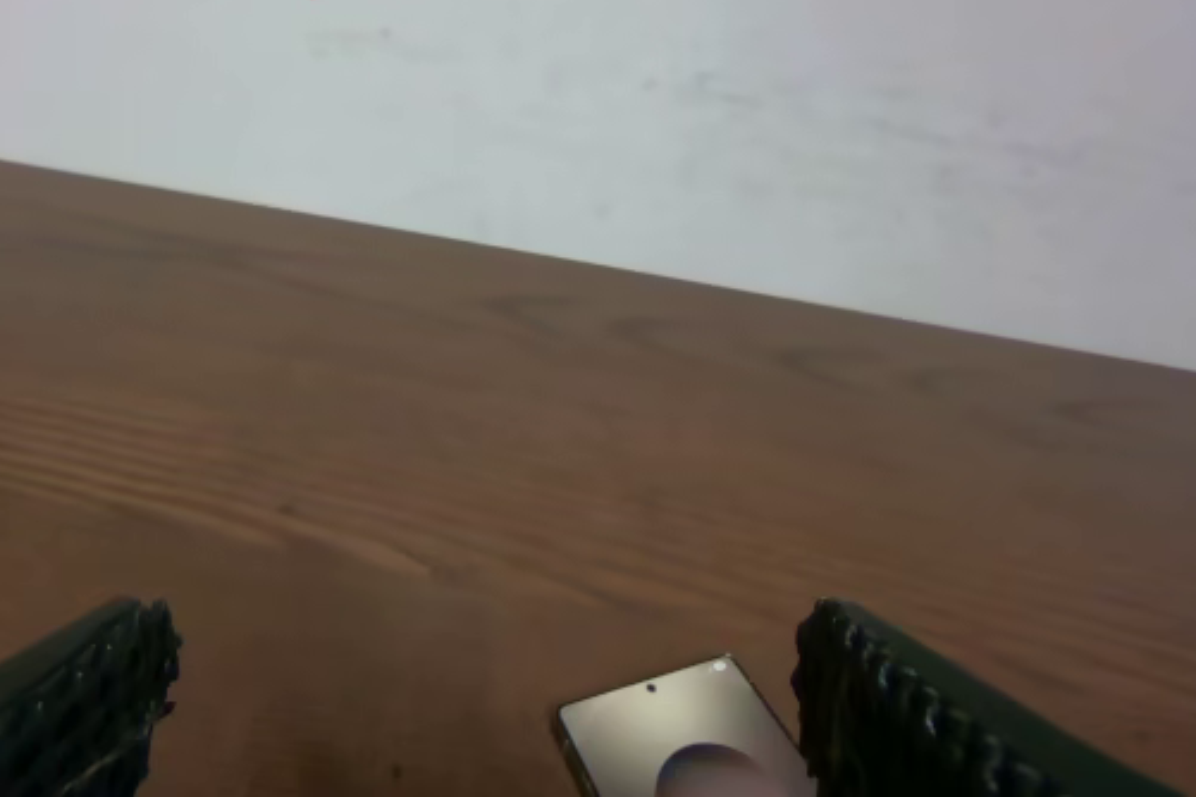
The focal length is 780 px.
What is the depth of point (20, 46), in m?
0.568
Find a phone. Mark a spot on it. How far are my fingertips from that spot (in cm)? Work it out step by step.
Where the fingertips would meet: at (480, 642), depth ~ 9.5 cm
Phone: at (676, 736), depth ~ 26.1 cm
Forward = object depth - fingertip depth = 26.1 - 9.5 = 16.6 cm
Right of the fingertips ~ 6.4 cm
Down from the fingertips ~ 9.1 cm
Distance = sqrt(forward**2 + right**2 + down**2) = sqrt(16.6**2 + 6.4**2 + 9.1**2) = 20.0 cm
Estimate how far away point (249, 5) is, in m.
0.539
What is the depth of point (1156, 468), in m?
0.475
